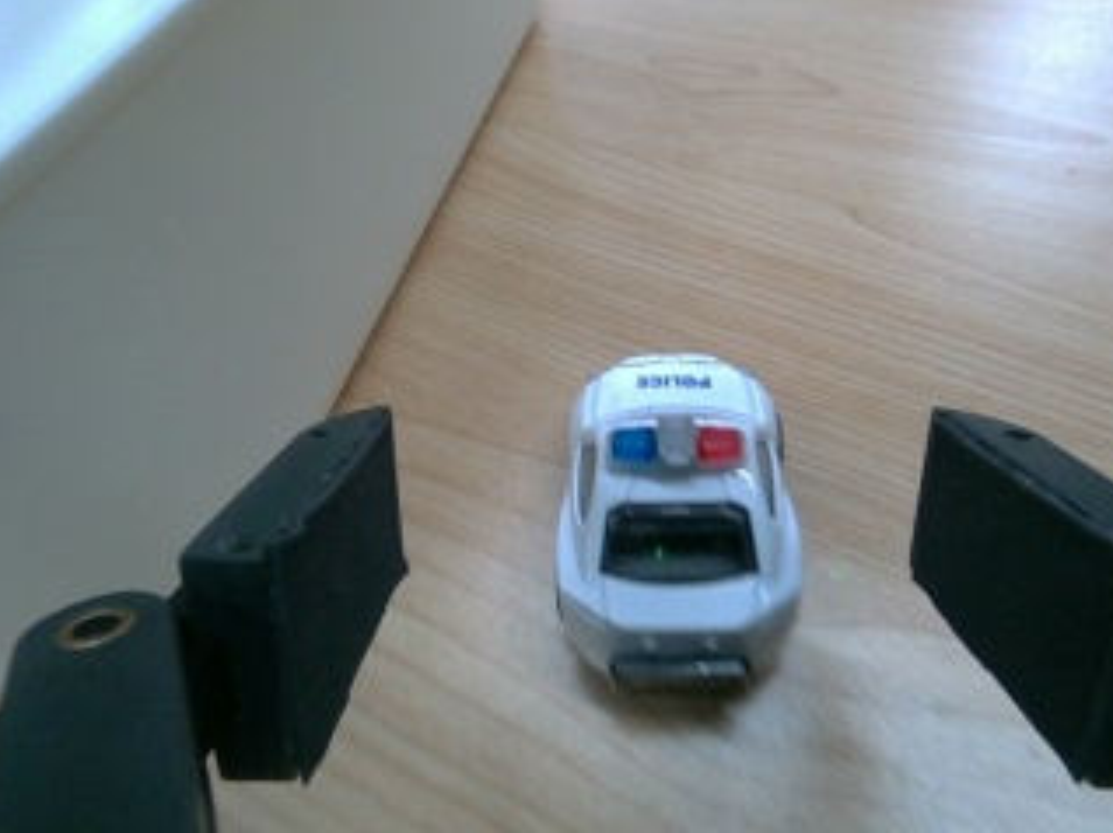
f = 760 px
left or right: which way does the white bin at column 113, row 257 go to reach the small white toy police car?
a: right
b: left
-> a
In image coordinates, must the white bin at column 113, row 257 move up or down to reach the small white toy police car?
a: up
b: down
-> b
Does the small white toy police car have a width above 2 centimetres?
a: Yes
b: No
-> a
